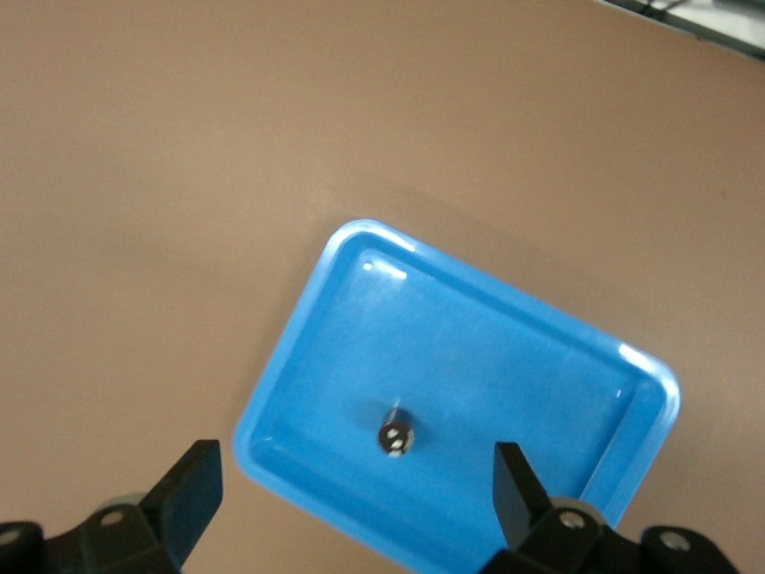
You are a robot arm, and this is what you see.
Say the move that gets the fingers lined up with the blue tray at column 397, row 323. Approximately 2.0 cm to the right and 0.9 cm up.
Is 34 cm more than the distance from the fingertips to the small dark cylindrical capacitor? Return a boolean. true
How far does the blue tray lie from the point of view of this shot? 43.6 cm or so.
